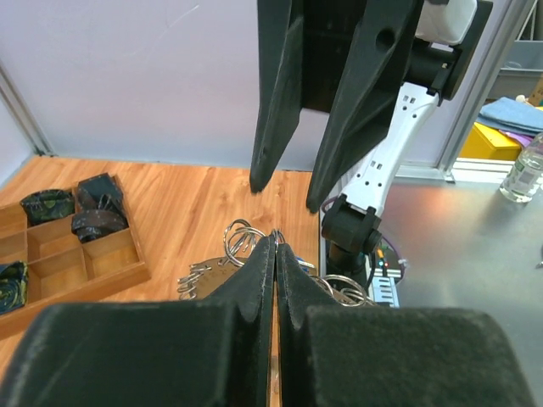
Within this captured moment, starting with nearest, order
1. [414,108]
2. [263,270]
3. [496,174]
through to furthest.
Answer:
[263,270]
[414,108]
[496,174]

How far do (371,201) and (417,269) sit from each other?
20.2 cm

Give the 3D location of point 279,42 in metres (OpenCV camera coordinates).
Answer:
(0.001, -0.076, 0.153)

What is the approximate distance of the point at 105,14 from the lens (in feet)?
2.068

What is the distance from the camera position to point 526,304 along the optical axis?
546 millimetres

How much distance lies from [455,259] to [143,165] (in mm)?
704

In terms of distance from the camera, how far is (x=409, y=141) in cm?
47.3

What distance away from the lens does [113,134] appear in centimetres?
82.2

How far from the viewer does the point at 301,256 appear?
0.615 m

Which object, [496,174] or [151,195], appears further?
[496,174]

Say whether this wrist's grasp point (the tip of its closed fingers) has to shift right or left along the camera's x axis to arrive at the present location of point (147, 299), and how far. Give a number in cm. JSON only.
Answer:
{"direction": "left", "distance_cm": 21.5}

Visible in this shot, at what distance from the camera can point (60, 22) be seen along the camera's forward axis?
0.647 metres

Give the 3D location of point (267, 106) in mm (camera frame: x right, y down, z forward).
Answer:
(-4, -48, 158)

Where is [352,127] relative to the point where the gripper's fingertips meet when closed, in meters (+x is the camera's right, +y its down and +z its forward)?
(0.036, -0.056, 0.006)

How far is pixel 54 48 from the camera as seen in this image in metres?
0.684

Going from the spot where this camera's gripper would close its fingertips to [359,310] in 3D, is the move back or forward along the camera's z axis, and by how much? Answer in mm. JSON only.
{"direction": "back", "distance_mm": 115}

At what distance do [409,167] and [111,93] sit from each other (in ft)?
2.340

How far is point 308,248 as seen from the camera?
0.628 meters

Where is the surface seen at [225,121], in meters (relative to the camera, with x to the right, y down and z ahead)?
(-0.120, -0.198, 0.774)

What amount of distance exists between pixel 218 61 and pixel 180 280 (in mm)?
441

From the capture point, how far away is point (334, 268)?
22.70 inches

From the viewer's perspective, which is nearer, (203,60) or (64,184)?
(203,60)

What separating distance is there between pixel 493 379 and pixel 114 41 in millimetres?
804

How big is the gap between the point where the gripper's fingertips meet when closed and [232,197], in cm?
58.0

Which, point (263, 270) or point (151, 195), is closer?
point (263, 270)

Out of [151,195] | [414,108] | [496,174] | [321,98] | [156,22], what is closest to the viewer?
[321,98]

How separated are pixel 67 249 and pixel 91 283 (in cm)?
9.2
